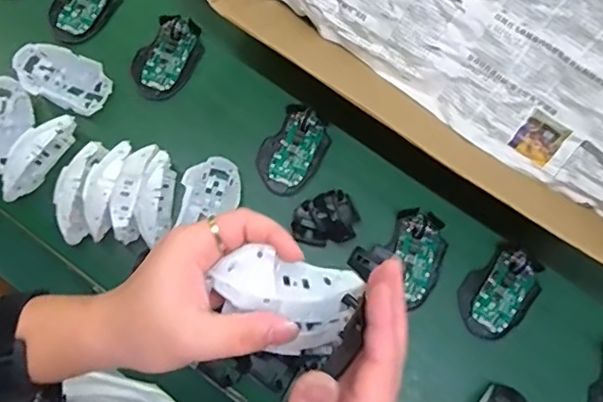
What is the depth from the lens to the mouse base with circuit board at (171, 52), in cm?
68.2
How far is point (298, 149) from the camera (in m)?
0.642
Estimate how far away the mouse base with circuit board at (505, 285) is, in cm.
61.3
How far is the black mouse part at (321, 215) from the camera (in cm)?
62.5
